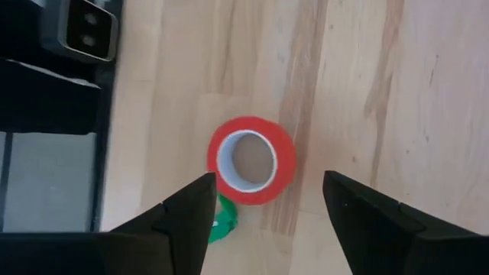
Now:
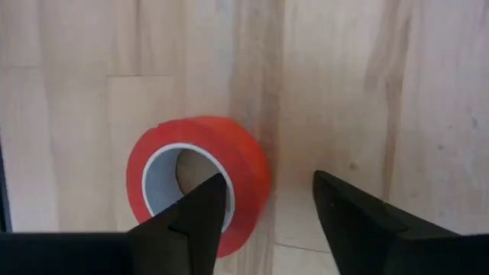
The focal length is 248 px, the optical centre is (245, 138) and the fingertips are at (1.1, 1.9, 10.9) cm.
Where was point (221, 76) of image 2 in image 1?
[276, 99]
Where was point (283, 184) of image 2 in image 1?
[308, 171]
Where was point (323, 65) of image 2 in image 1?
[339, 97]
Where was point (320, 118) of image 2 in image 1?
[335, 130]
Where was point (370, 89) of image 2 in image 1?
[366, 116]
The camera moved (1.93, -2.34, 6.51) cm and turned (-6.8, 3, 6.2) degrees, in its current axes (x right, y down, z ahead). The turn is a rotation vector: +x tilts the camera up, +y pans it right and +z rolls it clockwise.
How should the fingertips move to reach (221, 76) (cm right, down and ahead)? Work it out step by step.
Same point in image 1: (276, 99)
Lens distortion: small
Without the rotation = (276, 99) rotated by (6.8, -3, -6.2) degrees = (257, 66)
Parallax in x = 257 − 221 = 36 px
Pixels from centre = 257 − 245 = 12 px
Depth = (focal length × move right − pixels from centre × move ahead) / parallax = (248 × 1.93 − 12 × 6.51) / 36 = (478.64 − 78.12) / 36 = 400.52 / 36 = 11.1 cm
Right of the camera = (x − centre x) × depth / focal length = (221 − 245) × 11.1 / 248 = -1.1 cm
Down from the camera = (y − centre y) × depth / focal length = (76 − 138) × 11.1 / 248 = -2.8 cm
Offset = (right, down, depth) − fingertips = (-1.1, -2.8, 11.1) − (1.1, 1.9, 10.9) = (-2.2, -4.7, 0.2) cm
Is that point where the fingertips would close? no
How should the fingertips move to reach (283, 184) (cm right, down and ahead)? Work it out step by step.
Same point in image 1: (308, 171)
Lens distortion: small
Without the rotation = (308, 171) rotated by (6.8, -3, -6.2) degrees = (296, 135)
Parallax in y = 135 − 184 = -49 px
Pixels from centre = 135 − 138 = -3 px
Depth = (focal length × move down − pixels from centre × move ahead) / parallax = (248 × (-2.34) − (-3) × 6.51) / (-49) = (-580.32 − (-19.53)) / (-49) = -560.79 / (-49) = 11.4 cm
Right of the camera = (x − centre x) × depth / focal length = (283 − 245) × 11.4 / 248 = 1.7 cm
Down from the camera = (y − centre y) × depth / focal length = (184 − 138) × 11.4 / 248 = 2.1 cm
Offset = (right, down, depth) − fingertips = (1.7, 2.1, 11.4) − (1.1, 1.9, 10.9) = (0.6, 0.2, 0.5) cm
Is that point where the fingertips would close? yes
